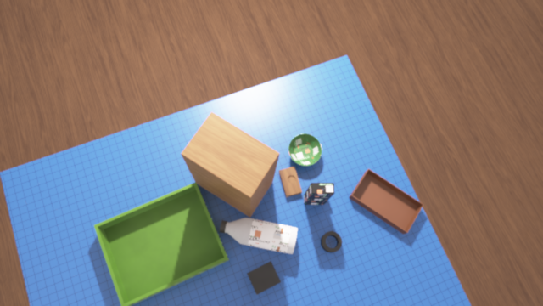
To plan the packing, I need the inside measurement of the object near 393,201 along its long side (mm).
162 millimetres
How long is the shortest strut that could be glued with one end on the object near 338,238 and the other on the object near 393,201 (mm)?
99 millimetres
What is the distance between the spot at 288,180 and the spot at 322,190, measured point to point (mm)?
156 millimetres
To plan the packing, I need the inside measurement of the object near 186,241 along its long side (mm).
244 millimetres
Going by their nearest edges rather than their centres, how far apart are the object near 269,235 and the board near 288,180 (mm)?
77 millimetres
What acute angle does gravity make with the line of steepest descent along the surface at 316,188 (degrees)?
89°
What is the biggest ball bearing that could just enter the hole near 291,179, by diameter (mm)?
21 millimetres
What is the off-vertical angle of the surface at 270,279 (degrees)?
90°
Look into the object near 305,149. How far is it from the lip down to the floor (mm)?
29 millimetres
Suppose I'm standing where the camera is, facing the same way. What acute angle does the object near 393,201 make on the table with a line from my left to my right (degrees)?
34°
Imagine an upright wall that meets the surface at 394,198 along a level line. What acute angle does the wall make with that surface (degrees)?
89°
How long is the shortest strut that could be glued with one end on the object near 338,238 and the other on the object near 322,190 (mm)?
71 millimetres
